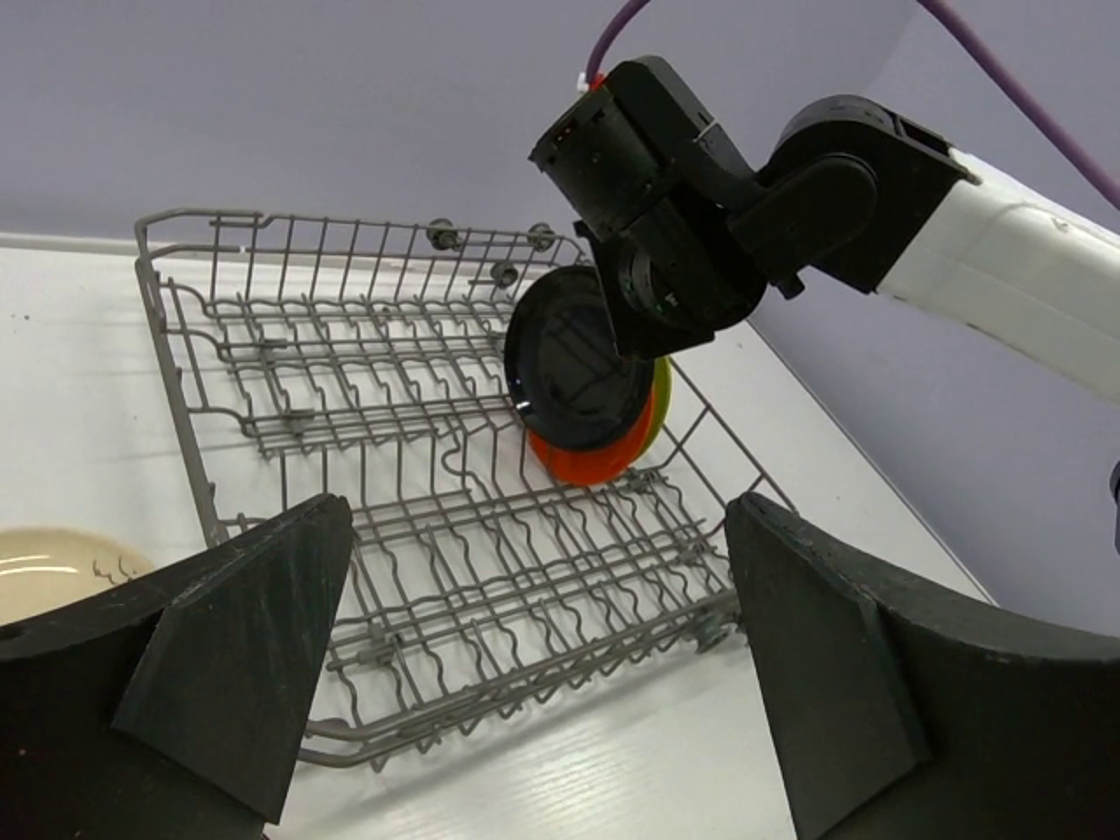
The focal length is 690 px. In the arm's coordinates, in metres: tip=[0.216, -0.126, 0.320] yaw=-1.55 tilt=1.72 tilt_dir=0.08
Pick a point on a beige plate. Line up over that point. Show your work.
Beige plate: at (53, 567)
Spot straight below the gripper: below the picture
Error right in the picture ~ -0.196 m
Error up in the picture ~ 0.142 m
Picture right, in the arm's axes = (cos(yaw), sin(yaw)) = (cos(-1.55), sin(-1.55)) = (0.021, -1.000)
Picture up, in the arm's axes = (-sin(yaw), cos(yaw)) = (1.000, 0.021)
Move = error right * picture right + error up * picture up = -0.196 * (0.021, -1.000) + 0.142 * (1.000, 0.021) = (0.138, 0.199) m
Goal = tip + move = (0.216, -0.126) + (0.138, 0.199) = (0.354, 0.073) m
Length of the move = sqrt(0.138**2 + 0.199**2) = 0.242 m
Lined up to begin with (within 0.02 m)? 0.242 >= 0.02, so no
